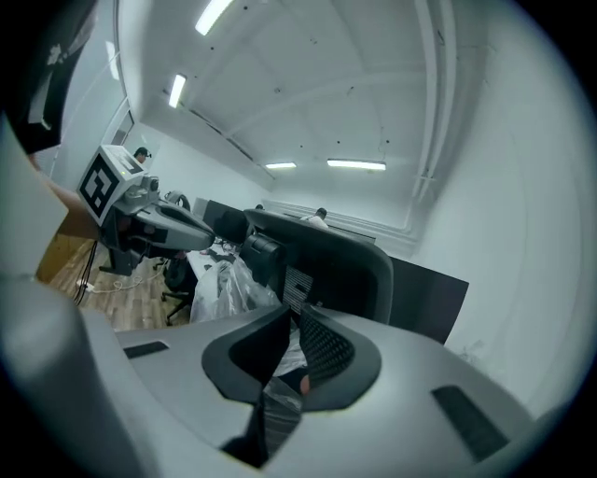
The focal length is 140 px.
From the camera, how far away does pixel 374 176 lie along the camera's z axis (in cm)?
339.3

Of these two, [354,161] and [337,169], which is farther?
[337,169]

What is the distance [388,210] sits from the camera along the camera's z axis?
3166 mm

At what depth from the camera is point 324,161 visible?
3826 millimetres

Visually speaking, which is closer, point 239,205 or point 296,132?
point 296,132

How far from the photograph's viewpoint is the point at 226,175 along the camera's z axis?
14.284ft

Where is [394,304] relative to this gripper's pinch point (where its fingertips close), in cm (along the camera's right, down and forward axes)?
(46.4, 27.8, 46.1)

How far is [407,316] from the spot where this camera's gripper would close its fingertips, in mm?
747

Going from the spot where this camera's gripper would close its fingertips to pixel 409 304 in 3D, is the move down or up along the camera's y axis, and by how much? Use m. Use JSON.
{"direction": "down", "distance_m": 0.271}

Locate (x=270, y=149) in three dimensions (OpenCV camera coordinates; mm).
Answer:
(-917, -2813, 4144)

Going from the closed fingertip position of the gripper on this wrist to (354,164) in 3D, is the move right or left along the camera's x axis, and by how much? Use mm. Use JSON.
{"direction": "right", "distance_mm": 1125}

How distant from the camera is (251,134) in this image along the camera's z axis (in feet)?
11.73

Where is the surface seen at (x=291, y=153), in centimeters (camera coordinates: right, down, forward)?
(-23.8, -257.7, 403.9)

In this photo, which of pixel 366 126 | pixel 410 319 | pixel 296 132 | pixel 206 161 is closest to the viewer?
pixel 410 319

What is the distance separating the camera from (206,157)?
3.71 meters

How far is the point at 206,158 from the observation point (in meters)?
3.71

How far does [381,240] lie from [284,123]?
12.259ft

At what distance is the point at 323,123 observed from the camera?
2471 mm

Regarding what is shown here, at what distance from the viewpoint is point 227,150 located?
4142 millimetres

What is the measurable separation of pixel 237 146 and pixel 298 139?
2552 millimetres

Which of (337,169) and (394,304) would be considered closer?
(394,304)

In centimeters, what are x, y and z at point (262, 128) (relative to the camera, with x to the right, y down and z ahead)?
(-97.4, -287.5, 317.4)

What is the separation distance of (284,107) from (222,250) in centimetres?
286.6

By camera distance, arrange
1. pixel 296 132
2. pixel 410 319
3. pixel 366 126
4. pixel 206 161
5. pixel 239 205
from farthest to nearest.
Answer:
pixel 239 205
pixel 206 161
pixel 296 132
pixel 366 126
pixel 410 319

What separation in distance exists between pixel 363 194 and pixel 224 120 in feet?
14.86

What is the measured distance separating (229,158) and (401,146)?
5.02m

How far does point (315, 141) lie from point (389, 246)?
3.21m
